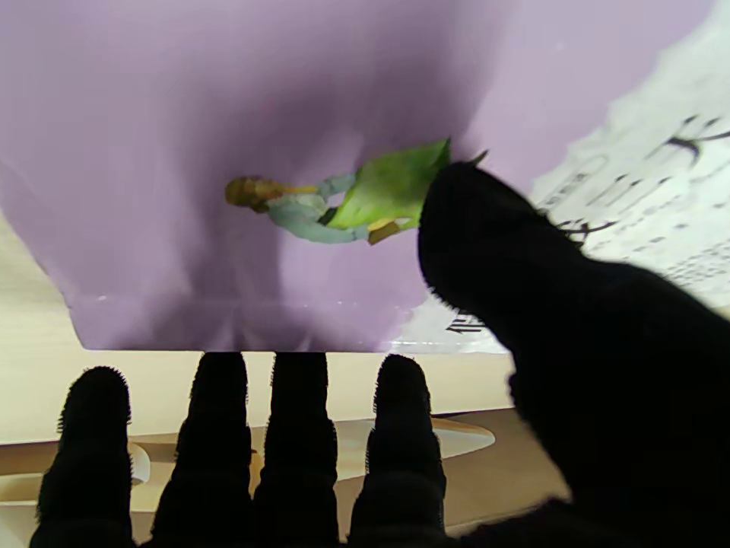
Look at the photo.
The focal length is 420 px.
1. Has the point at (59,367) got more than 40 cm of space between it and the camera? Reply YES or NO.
NO.
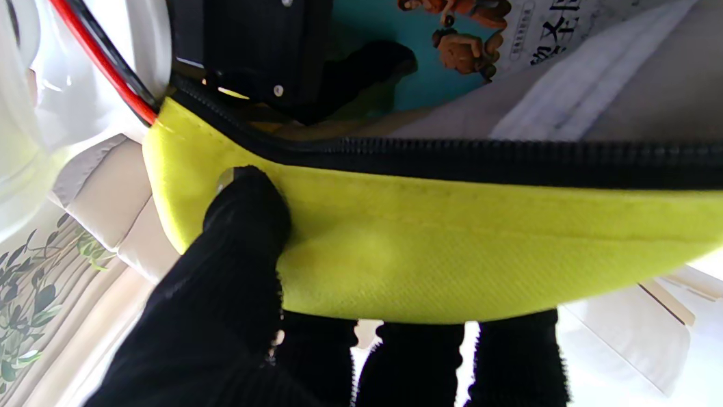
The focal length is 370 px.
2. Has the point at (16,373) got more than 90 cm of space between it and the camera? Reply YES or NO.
NO.
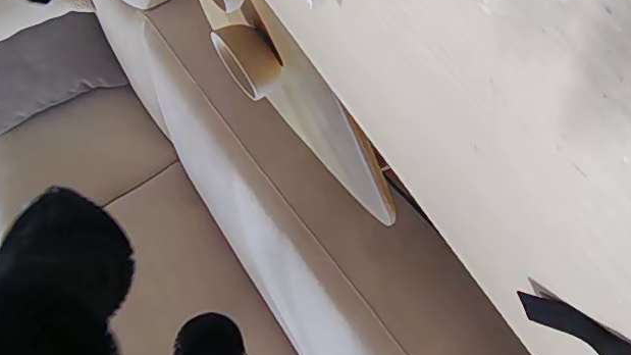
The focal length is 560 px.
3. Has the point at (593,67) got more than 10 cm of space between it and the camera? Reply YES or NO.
YES.
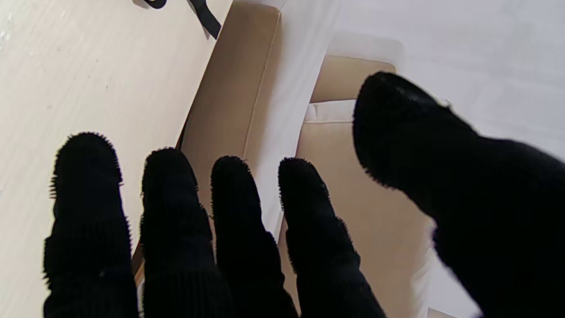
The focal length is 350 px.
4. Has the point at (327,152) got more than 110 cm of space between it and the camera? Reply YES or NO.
NO.
